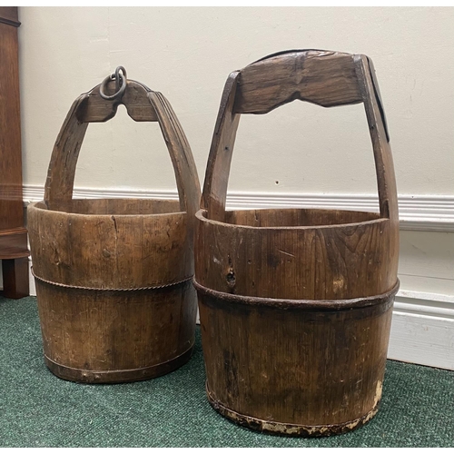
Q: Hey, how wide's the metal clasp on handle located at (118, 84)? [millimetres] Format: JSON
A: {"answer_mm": 45}
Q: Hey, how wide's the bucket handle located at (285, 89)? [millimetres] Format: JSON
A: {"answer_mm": 308}
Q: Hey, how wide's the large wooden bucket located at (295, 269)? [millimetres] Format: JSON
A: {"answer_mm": 311}
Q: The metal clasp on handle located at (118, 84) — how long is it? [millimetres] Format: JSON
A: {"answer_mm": 68}
